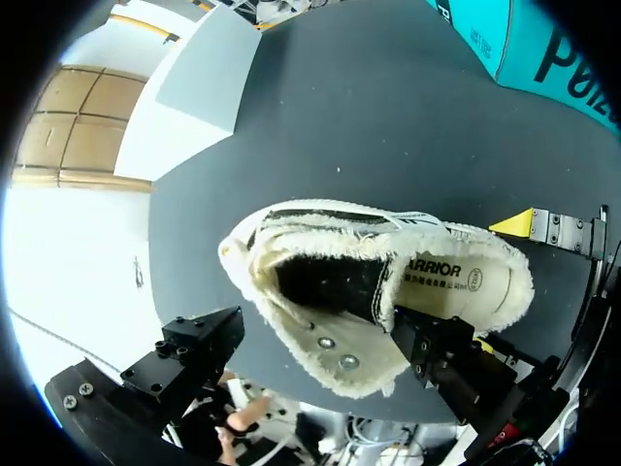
- What's the distance to the tongue located at <334, 344> from the camera position? A rough figure will do. Use a full sentence.
- From where the picture was taken, the tongue located at <334, 344> is about 10 cm away.
- Given 38 cm, is the spot at <286, 168> nearer the camera than that? Reply YES or NO.
- YES
- Work out how far the spot at <484, 287> is from the camera's viewpoint. A rough figure will do. Use a full sentence.
- From the lens, the spot at <484, 287> is about 11 cm away.
- Measure how far the spot at <444, 188> and the tongue located at <334, 344> are from each other. A rough figure will do. Reply in plain English.
- Straight-line distance, the spot at <444, 188> to the tongue located at <334, 344>: 15 cm.
- What distance is there between the spot at <484, 287> and the spot at <286, 168>? A rough figure will do. Use a full sentence.
- The estimated distance from the spot at <286, 168> to the spot at <484, 287> is 22 cm.
- Estimate the distance between the camera and the spot at <408, 290>. A rough figure will do. Tell me briefly.
- The depth of the spot at <408, 290> is 13 cm.
